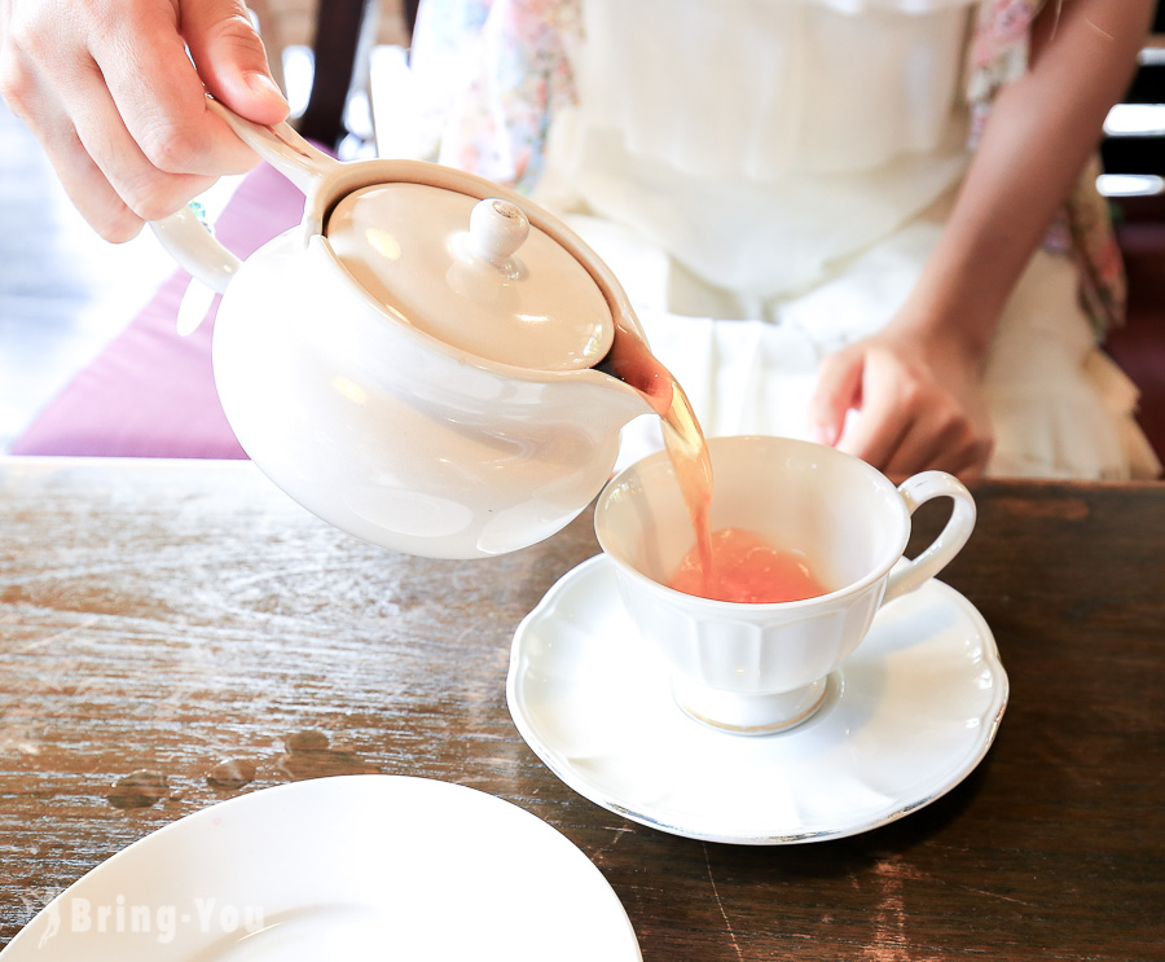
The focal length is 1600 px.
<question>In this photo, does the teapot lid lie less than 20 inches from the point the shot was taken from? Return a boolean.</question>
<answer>True</answer>
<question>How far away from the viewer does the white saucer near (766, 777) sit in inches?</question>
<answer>~19.1 inches</answer>
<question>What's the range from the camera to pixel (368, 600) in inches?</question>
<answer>~22.6 inches</answer>
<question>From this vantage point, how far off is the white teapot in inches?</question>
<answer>~16.4 inches</answer>
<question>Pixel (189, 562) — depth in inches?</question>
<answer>~23.4 inches</answer>
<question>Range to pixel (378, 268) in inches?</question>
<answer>~17.0 inches</answer>
